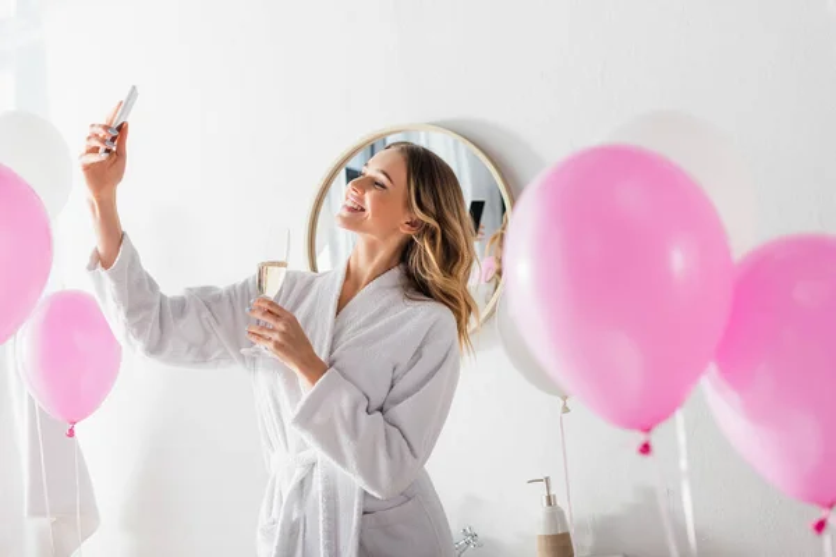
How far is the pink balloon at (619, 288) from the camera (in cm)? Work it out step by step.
Endpoints: (624, 144), (626, 429)
Real size ≈ 31.4 cm
Size in pixels = √((626 − 624)² + (429 − 144)²) = 285 px
Focal length ≈ 1060 px
Distance from the camera = focal length × real size ÷ size in pixels = 1060 × 31.4 ÷ 285 = 116.8 cm
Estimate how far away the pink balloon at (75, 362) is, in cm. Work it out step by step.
Endpoints: (31, 314), (107, 396)
Real size ≈ 21.3 cm
Size in pixels = √((107 − 31)² + (396 − 314)²) = 112 px
Distance from the camera = focal length × real size ÷ size in pixels = 1060 × 21.3 ÷ 112 = 201.6 cm
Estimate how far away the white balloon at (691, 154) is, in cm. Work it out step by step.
Endpoints: (624, 124), (754, 244)
Real size ≈ 24.7 cm
Size in pixels = √((754 − 624)² + (244 − 124)²) = 177 px
Distance from the camera = focal length × real size ÷ size in pixels = 1060 × 24.7 ÷ 177 = 147.9 cm
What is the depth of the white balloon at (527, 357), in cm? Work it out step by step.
Endpoints: (501, 293), (565, 398)
Real size ≈ 21.4 cm
Size in pixels = √((565 − 501)² + (398 − 293)²) = 123 px
Distance from the camera = focal length × real size ÷ size in pixels = 1060 × 21.4 ÷ 123 = 184.4 cm
